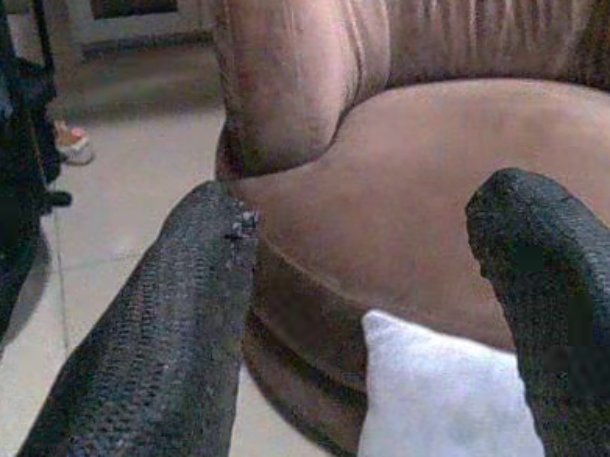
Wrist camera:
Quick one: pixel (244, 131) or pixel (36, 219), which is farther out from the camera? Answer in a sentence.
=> Pixel (36, 219) is the farther one.
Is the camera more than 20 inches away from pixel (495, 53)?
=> Yep.
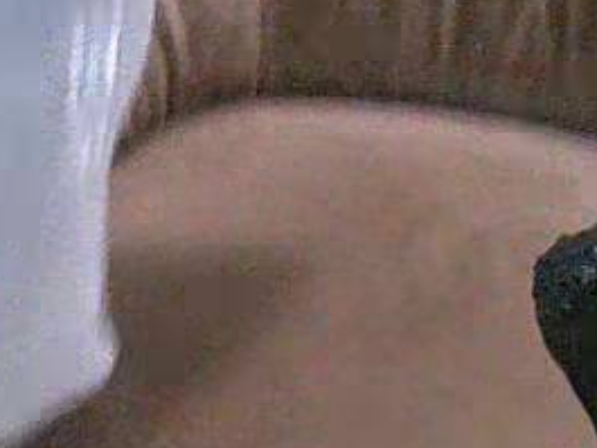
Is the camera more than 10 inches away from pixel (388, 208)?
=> Yep.
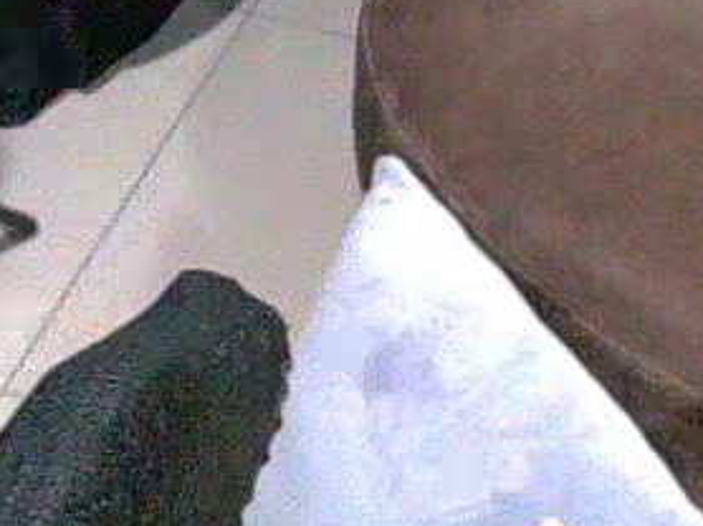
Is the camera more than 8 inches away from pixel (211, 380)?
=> Nope.
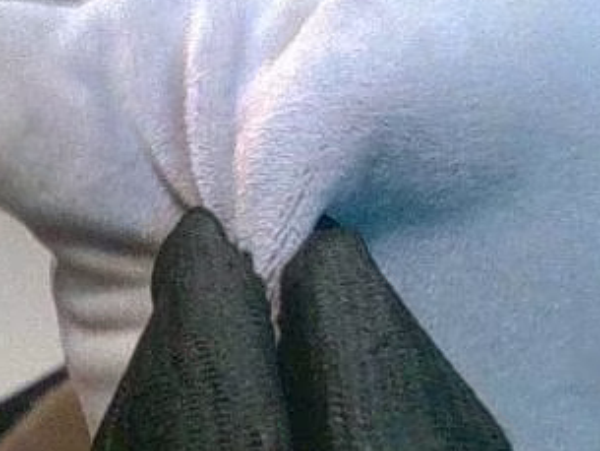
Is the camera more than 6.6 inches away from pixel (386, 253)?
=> Nope.
